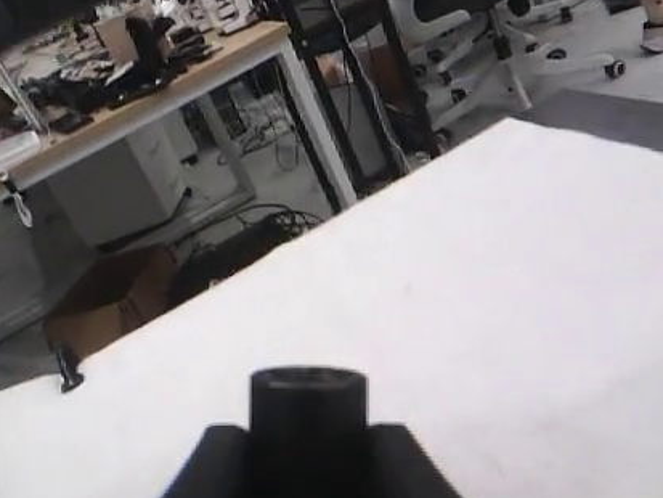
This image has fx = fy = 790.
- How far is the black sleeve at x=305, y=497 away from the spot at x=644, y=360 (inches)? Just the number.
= 15.7
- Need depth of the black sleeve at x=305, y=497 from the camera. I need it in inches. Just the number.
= 4.2
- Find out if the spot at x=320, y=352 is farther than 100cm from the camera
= no
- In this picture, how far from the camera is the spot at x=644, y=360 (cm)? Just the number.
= 45.8
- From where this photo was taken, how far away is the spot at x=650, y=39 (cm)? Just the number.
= 253.6
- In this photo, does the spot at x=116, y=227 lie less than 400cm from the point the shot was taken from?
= yes
